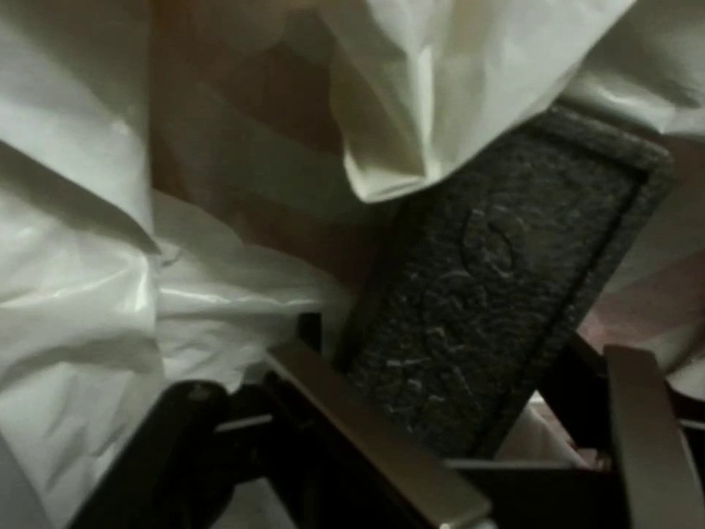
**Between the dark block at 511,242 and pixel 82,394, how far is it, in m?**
Straight line: 0.118m.

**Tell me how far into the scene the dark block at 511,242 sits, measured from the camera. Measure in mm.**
130mm, roughly.

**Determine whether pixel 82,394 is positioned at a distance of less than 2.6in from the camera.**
No

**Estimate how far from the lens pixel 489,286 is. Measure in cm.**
Maybe 13.5cm.

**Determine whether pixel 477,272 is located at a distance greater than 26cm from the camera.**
No

